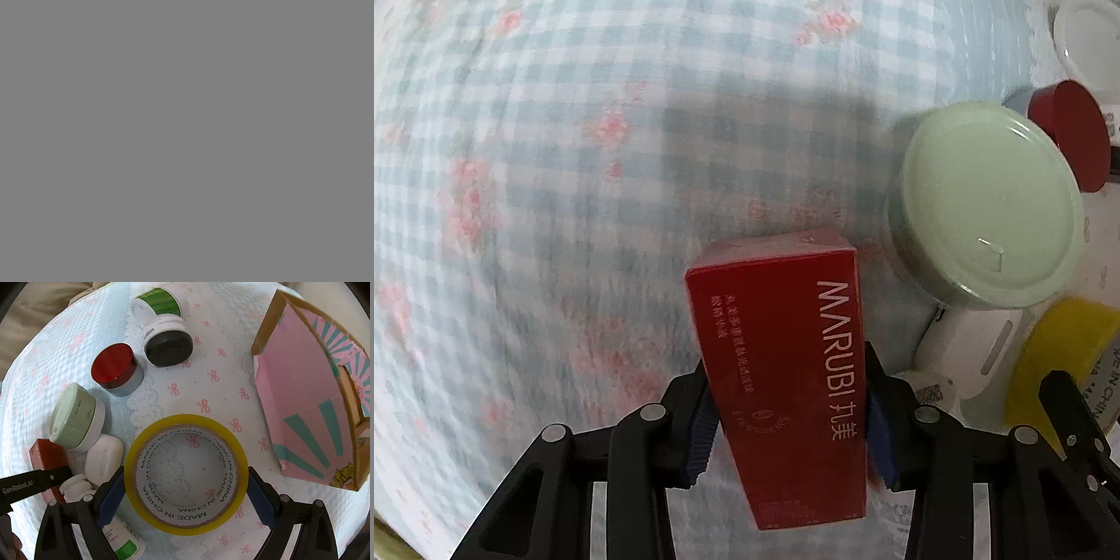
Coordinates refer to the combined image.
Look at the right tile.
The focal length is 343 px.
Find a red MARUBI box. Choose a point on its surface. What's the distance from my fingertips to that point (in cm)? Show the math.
Where the fingertips would meet: at (790, 357), depth ~ 13.1 cm
Red MARUBI box: at (784, 361), depth ~ 8.7 cm
Forward = object depth - fingertip depth = 8.7 - 13.1 = -4.4 cm
Right of the fingertips ~ -0.1 cm
Down from the fingertips ~ -1.0 cm
Straight-line distance = sqrt(forward**2 + right**2 + down**2) = sqrt((-4.4)**2 + (-0.1)**2 + (-1.0)**2) = 4.5 cm
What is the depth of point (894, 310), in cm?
13.5
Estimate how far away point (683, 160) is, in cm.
12.0
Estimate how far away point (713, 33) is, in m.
0.115
